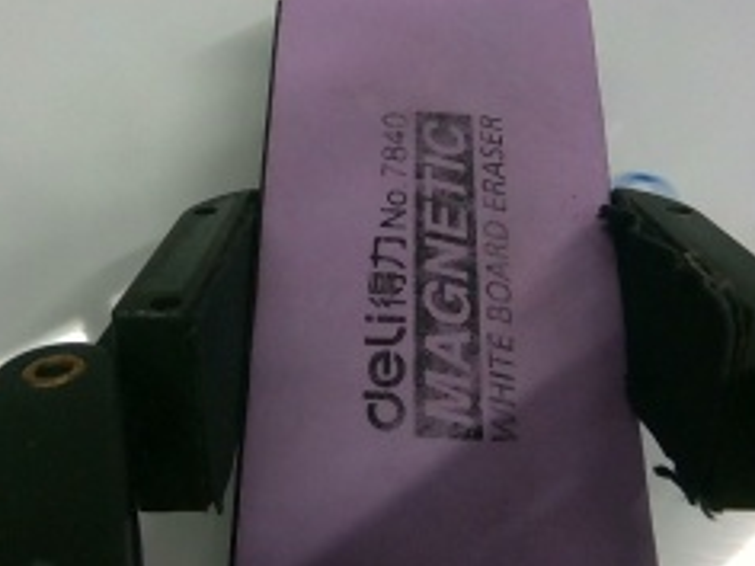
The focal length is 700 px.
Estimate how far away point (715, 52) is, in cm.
14.7
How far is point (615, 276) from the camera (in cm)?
8.7
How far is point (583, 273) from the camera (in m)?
0.09
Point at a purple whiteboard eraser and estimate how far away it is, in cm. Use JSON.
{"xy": [446, 468], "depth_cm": 7.7}
